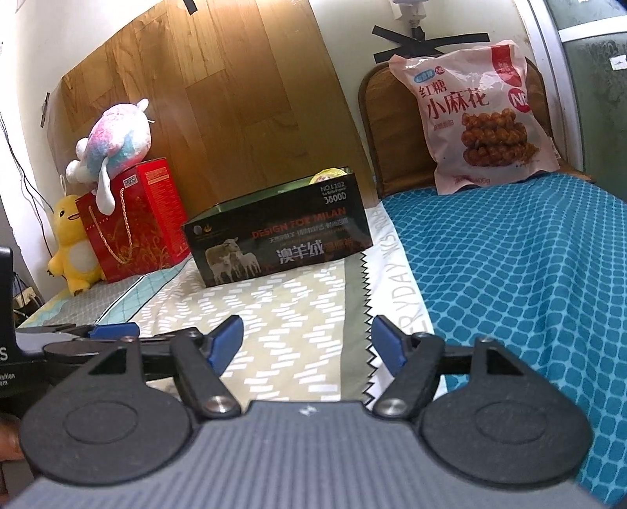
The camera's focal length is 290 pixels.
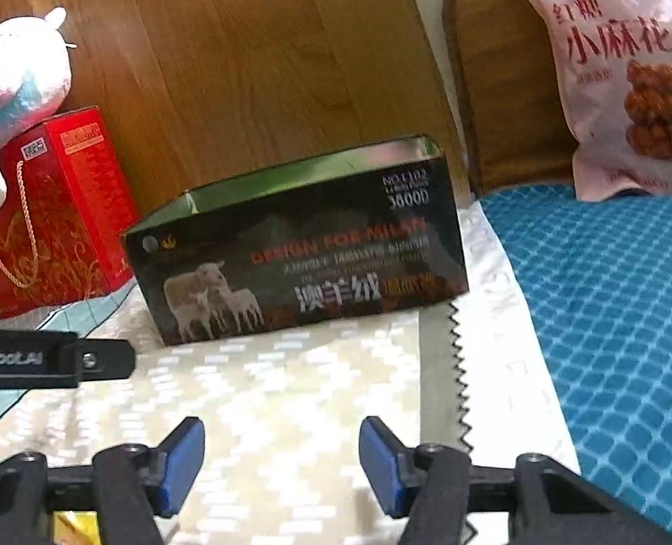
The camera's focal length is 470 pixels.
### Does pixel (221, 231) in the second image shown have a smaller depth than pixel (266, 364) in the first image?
No

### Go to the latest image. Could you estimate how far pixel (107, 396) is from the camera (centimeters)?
25.0

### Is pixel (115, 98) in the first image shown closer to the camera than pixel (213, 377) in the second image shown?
No

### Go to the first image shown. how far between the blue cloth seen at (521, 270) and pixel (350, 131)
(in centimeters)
31.9

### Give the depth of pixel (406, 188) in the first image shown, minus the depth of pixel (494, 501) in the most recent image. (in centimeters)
33.8

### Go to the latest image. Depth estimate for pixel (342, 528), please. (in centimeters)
14.4

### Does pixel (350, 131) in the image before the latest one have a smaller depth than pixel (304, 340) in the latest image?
No

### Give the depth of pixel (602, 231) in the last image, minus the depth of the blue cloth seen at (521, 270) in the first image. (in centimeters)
9.2

